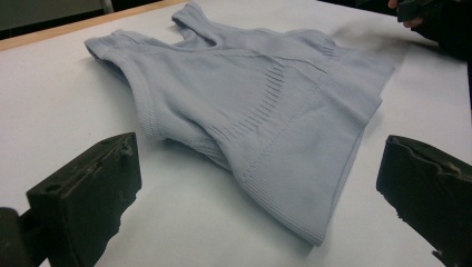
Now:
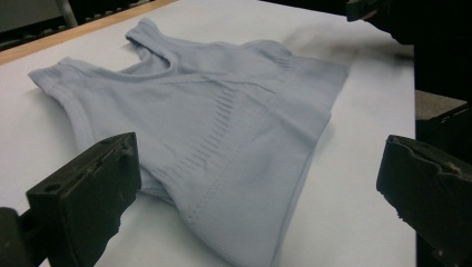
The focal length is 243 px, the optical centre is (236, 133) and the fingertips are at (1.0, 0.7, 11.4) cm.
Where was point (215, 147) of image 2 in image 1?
[266, 116]
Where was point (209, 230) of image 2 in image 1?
[263, 190]
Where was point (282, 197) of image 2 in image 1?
[332, 171]
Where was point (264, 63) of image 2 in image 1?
[308, 50]
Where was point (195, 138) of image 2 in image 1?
[246, 106]
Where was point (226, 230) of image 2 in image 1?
[279, 193]
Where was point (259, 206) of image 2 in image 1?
[310, 176]
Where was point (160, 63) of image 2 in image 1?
[205, 44]
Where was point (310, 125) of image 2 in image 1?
[360, 106]
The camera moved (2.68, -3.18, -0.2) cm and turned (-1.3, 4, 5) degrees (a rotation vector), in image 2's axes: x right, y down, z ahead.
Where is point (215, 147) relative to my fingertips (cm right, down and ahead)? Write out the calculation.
Match in image 1: (266, 116)
Lens distortion: small
Corrected for the turn = (266, 116) rotated by (1.3, -4, -5) degrees = (247, 109)
Disparity in y = 109 - 147 = -38 px
Pixels from centre = 109 - 133 = -24 px
Depth = (focal length × move down - pixels from centre × move ahead) / disparity = (243 × (-3.18) - (-24) × (-0.2)) / (-38) = (-772.74 - 4.8) / (-38) = -777.54 / (-38) = 20.5 cm
Right of the camera = (x - centre x) × depth / focal length = (215 - 236) × 20.5 / 243 = -1.8 cm
Down from the camera = (y - centre y) × depth / focal length = (147 - 133) × 20.5 / 243 = 1.2 cm
Offset = (right, down, depth) - fingertips = (-1.8, 1.2, 20.5) - (1.0, 0.7, 11.4) = (-2.8, 0.5, 9.1) cm
Between the fingers? no
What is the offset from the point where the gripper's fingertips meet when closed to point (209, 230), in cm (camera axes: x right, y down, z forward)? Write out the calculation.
Match in image 1: (263, 190)
Lens distortion: small
Corrected for the turn = (263, 190) rotated by (1.3, -4, -5) degrees = (250, 182)
Disparity in y = 182 - 230 = -48 px
Pixels from centre = 182 - 133 = 49 px
Depth = (focal length × move down - pixels from centre × move ahead) / disparity = (243 × (-3.18) - 49 × (-0.2)) / (-48) = (-772.74 - (-9.8)) / (-48) = -762.94 / (-48) = 15.9 cm
Right of the camera = (x - centre x) × depth / focal length = (209 - 236) × 15.9 / 243 = -1.8 cm
Down from the camera = (y - centre y) × depth / focal length = (230 - 133) × 15.9 / 243 = 6.3 cm
Offset = (right, down, depth) - fingertips = (-1.8, 6.3, 15.9) - (1.0, 0.7, 11.4) = (-2.8, 5.6, 4.5) cm
Between the fingers? no
